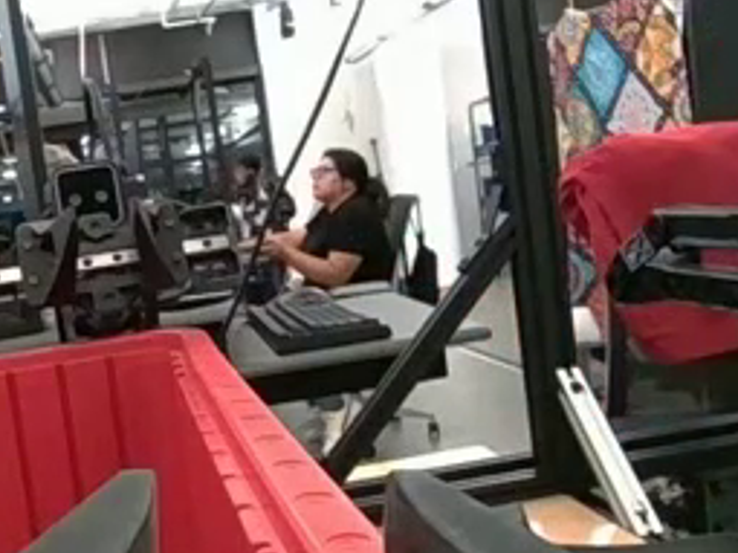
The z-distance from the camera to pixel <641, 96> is 5.362 metres.
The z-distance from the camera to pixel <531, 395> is 0.836 metres.
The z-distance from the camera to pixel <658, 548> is 0.611 metres.
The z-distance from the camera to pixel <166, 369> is 0.592 metres.
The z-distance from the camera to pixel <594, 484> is 0.818 metres.
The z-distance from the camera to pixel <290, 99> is 6.745 metres.
